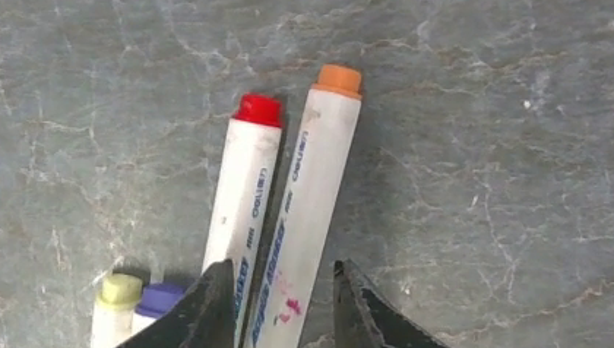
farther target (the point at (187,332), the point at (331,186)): the point at (331,186)
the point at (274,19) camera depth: 162 mm
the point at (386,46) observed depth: 162 mm
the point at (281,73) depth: 162 mm
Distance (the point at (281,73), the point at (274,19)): 14 mm
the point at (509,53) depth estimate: 161 mm
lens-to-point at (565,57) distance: 161 mm
